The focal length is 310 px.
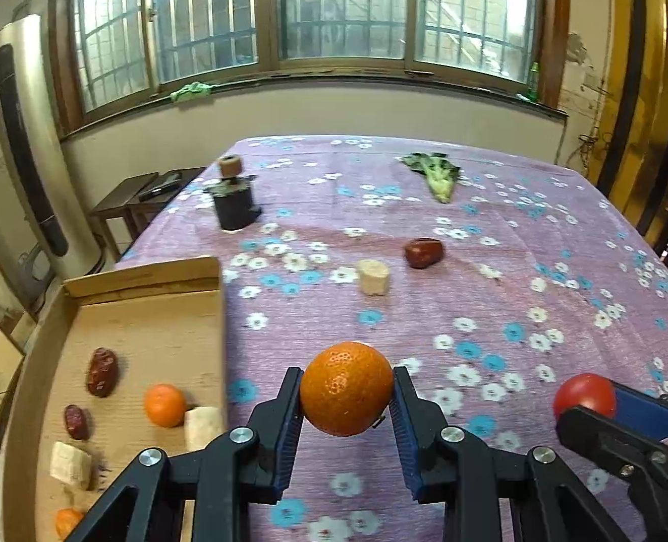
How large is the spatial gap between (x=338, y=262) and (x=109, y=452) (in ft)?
0.956

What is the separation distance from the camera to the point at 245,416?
0.684ft

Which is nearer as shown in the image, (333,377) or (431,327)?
(333,377)

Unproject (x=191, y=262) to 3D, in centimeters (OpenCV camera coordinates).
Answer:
(-14.2, -1.0, 28.9)

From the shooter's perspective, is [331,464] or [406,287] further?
[406,287]

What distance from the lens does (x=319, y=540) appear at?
5.44 inches

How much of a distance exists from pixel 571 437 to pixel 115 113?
6.806 feet

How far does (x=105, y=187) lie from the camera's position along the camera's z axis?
1.475 m

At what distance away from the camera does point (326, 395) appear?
9.4cm

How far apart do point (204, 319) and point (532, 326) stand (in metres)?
0.324

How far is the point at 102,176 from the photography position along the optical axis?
1431 millimetres

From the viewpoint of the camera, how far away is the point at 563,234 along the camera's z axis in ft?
1.295

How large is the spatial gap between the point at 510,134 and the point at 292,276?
1364mm

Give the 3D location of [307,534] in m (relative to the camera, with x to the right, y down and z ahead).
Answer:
(-0.019, 0.163, 0.141)

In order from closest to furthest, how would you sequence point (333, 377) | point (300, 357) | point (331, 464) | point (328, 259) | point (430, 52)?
point (333, 377) → point (331, 464) → point (300, 357) → point (328, 259) → point (430, 52)

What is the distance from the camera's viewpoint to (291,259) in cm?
34.3

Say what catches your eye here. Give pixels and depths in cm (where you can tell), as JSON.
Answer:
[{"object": "cardboard tray", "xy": [145, 275], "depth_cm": 28.2}, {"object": "green leafy vegetable", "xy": [436, 174], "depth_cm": 48.2}, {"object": "tall air conditioner", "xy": [29, 147]}, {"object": "orange mandarin", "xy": [346, 388], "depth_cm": 9.5}, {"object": "banana chunk", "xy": [373, 277], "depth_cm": 29.2}, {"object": "red date", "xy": [423, 253], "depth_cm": 31.7}]

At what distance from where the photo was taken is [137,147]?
4.393ft
